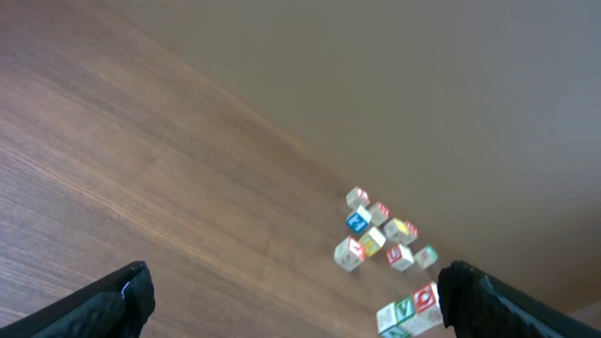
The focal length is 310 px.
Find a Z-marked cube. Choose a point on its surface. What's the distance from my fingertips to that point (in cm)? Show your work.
Where the fingertips would meet: pixel (299, 277), depth ≈ 9.5 cm
Z-marked cube: pixel (349, 253), depth ≈ 41.7 cm
Ahead = object depth - fingertip depth = 41.7 - 9.5 = 32.2 cm
Right of the fingertips ≈ 6.6 cm
Down from the fingertips ≈ 8.0 cm
Straight-line distance = sqrt(ahead^2 + right^2 + down^2) = sqrt(32.2^2 + 6.6^2 + 8.0^2) = 33.8 cm
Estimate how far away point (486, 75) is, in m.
0.553
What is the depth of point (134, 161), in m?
0.323
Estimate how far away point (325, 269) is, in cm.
39.8
